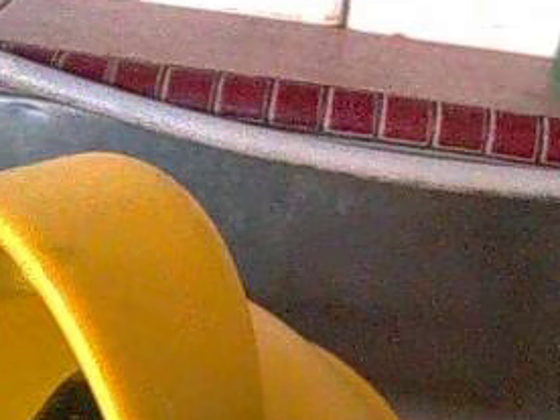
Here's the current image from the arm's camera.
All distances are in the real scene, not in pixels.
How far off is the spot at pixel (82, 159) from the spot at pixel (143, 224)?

roughly 1.5 centimetres

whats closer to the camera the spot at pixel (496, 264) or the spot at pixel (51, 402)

the spot at pixel (51, 402)

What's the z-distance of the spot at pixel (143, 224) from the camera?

roughly 8.1 centimetres

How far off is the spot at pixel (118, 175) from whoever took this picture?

roughly 8.7 centimetres

